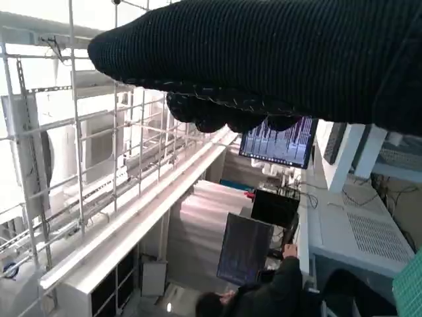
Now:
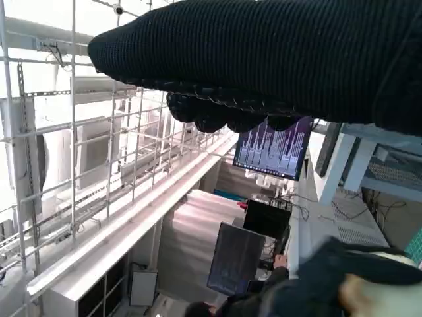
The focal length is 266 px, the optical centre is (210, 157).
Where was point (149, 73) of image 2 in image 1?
on the gripper
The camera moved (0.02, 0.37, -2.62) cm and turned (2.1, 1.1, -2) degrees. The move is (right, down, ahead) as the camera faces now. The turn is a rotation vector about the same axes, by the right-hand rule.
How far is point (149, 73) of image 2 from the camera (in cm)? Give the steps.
Match in image 1: it moves with the camera, so can't triangulate
Estimated depth ≈ 7.2 cm
